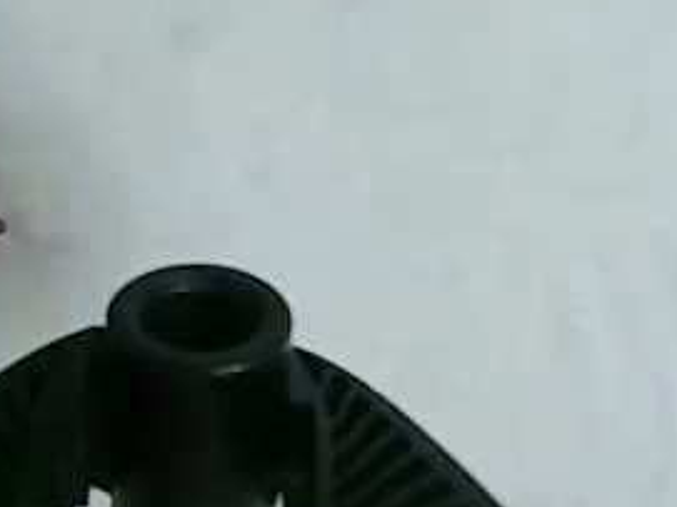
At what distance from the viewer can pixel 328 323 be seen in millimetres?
176

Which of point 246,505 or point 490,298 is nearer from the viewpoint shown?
point 246,505

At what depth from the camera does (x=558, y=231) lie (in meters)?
0.181

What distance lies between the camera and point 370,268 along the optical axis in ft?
0.582

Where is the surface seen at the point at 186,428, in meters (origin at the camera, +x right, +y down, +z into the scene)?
(-0.016, 0.018, 0.118)

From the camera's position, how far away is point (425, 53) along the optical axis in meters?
0.179

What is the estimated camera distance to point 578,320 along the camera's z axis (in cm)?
18.1

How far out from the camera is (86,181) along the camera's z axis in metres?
0.172

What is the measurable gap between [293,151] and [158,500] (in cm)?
6.9

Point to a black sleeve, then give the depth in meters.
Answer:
(201,473), 0.121 meters

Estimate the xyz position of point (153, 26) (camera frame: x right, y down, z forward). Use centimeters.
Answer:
(-2.9, -3.6, 17.4)

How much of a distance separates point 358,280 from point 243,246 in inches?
0.74

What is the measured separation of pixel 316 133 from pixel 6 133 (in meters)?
0.048

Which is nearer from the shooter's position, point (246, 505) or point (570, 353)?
point (246, 505)

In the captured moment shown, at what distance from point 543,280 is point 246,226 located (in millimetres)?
47

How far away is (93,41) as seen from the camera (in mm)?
173

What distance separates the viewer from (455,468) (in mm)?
112
